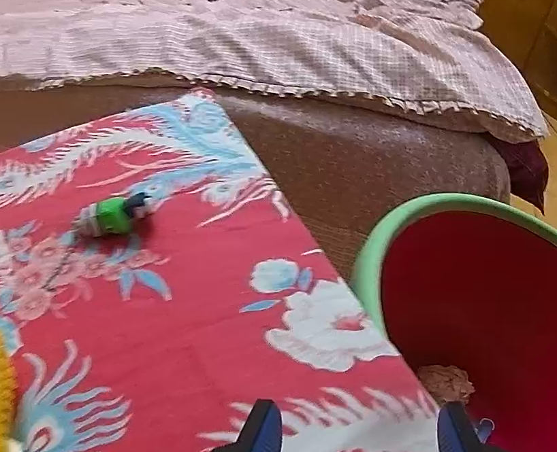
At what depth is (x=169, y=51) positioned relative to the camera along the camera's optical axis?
0.642 metres

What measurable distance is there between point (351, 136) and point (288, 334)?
0.429 metres

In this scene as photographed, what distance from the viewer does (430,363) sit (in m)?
0.426

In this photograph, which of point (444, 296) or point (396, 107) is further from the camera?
point (396, 107)

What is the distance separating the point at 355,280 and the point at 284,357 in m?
0.077

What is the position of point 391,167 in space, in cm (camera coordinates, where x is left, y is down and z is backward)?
(-15.4, -8.5, -57.1)

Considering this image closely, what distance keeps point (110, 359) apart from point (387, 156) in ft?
1.568

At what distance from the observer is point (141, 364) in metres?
0.175

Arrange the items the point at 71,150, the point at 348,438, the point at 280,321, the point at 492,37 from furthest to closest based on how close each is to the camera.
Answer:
1. the point at 492,37
2. the point at 71,150
3. the point at 280,321
4. the point at 348,438

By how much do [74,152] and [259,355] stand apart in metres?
0.224

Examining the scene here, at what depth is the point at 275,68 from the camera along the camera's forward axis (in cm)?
60.4

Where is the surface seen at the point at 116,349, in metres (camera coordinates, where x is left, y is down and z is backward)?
(0.078, 0.053, -0.180)

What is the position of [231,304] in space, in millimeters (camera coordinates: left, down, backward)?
(24, 38, -202)

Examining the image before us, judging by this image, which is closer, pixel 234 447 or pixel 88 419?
pixel 234 447

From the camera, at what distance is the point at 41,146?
0.304m

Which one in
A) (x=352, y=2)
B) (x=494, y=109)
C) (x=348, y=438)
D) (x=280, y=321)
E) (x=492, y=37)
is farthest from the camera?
(x=492, y=37)

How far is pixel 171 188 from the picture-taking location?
265mm

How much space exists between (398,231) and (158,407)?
0.608 feet

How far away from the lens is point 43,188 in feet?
0.870

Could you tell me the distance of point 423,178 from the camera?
568 mm

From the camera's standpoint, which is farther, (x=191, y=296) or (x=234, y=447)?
(x=191, y=296)

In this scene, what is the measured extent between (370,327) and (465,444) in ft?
0.372

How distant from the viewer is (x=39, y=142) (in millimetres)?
308
